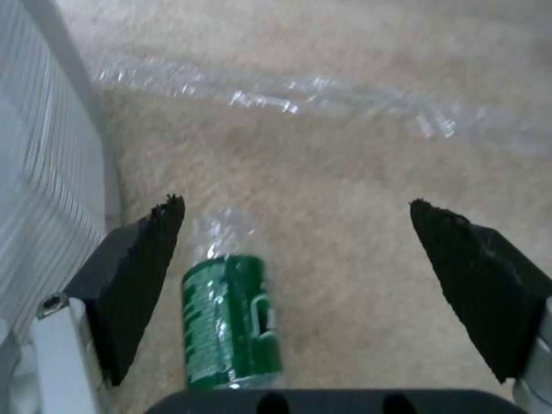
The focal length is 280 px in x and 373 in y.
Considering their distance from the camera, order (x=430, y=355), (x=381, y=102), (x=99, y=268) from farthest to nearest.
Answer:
(x=381, y=102) > (x=430, y=355) > (x=99, y=268)

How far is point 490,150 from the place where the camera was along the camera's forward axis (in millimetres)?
291

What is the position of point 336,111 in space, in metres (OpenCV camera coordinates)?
(0.068, -0.083, 0.320)

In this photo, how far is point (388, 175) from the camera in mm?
281

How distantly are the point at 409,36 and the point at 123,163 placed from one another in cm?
37.7

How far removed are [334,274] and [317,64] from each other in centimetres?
21.2

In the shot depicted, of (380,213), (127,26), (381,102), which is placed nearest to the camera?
(380,213)

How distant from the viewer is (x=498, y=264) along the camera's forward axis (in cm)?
8.1

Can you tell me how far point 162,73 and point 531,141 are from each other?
42.4 cm

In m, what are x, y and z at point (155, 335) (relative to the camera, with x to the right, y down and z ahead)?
(-0.096, 0.076, 0.221)

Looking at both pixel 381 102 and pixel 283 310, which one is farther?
pixel 381 102

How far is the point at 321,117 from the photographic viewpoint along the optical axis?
317mm

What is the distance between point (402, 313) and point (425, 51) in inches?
10.76

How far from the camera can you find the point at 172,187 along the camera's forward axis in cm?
28.1

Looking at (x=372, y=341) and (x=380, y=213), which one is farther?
(x=380, y=213)

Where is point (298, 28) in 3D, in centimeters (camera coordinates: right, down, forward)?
(2.9, -18.6, 38.7)

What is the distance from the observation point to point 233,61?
0.360 m

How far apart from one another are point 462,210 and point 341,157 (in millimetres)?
118

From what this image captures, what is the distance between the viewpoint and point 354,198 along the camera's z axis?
0.886 feet

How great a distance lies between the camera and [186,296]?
0.166 m

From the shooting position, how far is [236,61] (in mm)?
359

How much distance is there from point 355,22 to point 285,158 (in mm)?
209

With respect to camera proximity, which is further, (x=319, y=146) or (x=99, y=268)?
(x=319, y=146)
